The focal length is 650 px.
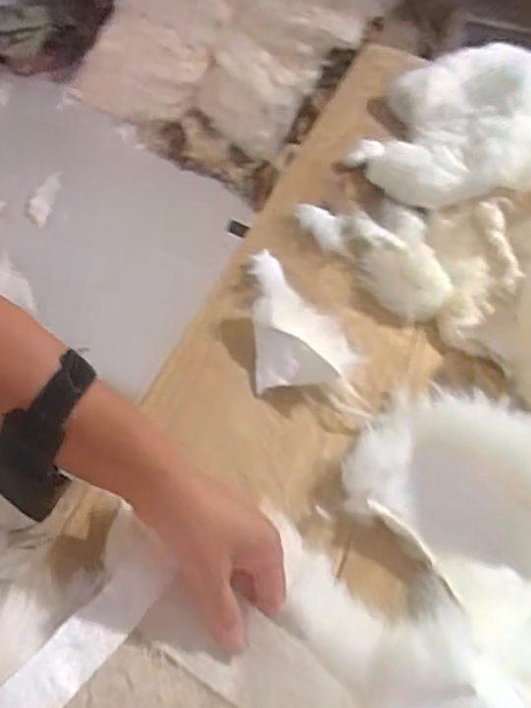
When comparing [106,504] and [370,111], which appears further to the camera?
[370,111]

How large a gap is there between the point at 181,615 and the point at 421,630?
0.510 feet

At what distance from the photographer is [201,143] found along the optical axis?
88.62 inches

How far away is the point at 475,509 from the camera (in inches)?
20.09

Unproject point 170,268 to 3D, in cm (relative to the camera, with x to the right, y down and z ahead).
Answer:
(-34.2, -30.1, 227.5)

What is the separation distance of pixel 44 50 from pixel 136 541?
250.4 cm

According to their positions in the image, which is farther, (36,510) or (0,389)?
(36,510)

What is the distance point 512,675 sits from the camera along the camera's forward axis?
0.441 meters

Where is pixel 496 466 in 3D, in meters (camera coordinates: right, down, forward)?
(0.169, 0.084, 0.510)

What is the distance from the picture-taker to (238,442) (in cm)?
53.1

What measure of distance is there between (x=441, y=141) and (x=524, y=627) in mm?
545

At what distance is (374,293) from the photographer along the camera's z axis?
68.5 centimetres

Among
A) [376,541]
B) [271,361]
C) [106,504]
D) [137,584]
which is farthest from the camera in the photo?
[271,361]

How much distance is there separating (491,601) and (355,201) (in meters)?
0.460

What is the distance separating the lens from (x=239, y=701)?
40.1 centimetres

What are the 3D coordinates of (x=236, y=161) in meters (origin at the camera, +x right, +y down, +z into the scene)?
(-0.110, -0.660, 2.248)

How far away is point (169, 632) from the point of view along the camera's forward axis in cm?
40.4

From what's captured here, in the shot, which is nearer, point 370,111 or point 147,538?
point 147,538

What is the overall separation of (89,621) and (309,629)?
14.6 centimetres

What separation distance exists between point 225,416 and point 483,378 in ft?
0.862

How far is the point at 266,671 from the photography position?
1.355ft

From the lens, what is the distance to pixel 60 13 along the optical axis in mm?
2308

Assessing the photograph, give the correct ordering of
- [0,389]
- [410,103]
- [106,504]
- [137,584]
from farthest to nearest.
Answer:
[410,103], [106,504], [137,584], [0,389]
